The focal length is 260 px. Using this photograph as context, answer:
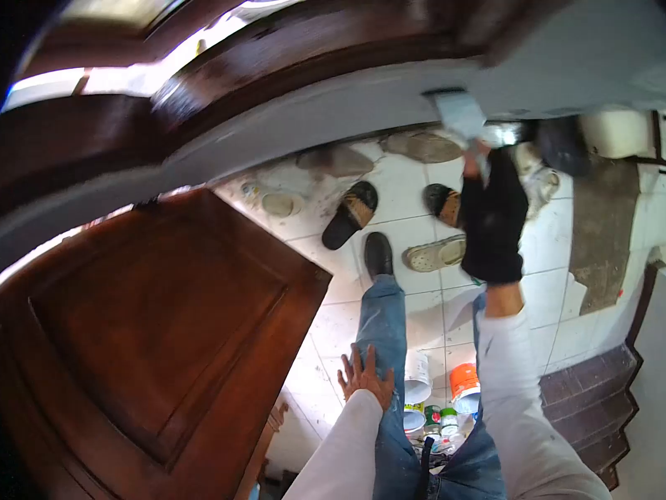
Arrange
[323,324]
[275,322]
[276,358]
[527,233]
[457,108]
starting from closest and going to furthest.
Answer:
[457,108], [276,358], [275,322], [527,233], [323,324]

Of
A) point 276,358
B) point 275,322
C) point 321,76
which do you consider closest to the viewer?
point 321,76

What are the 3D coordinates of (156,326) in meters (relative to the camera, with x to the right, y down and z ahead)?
(-0.350, 0.140, 0.396)

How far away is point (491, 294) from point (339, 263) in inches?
29.19

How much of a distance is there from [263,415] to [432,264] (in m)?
0.723

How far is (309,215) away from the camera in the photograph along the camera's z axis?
92.3 cm

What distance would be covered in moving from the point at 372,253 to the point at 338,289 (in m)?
0.232

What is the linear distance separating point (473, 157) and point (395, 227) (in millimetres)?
605

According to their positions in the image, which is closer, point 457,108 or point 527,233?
point 457,108

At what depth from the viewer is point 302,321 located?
0.624 metres

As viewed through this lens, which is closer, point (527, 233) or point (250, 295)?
point (250, 295)

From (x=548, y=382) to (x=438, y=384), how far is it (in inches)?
26.43

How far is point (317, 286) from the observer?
785 millimetres

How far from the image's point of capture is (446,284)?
912 mm

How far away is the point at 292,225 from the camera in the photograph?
3.139 feet

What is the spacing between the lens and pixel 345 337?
1122 millimetres

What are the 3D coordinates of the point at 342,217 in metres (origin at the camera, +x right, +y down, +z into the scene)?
(0.032, -0.109, 0.859)

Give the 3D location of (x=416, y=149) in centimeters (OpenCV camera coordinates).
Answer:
(25.7, -32.6, 74.6)

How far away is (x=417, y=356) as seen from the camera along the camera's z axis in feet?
3.311

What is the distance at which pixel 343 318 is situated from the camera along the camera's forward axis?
43.20 inches

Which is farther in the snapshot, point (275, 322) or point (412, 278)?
point (412, 278)

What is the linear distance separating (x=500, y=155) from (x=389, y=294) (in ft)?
2.001

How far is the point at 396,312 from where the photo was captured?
0.773 m
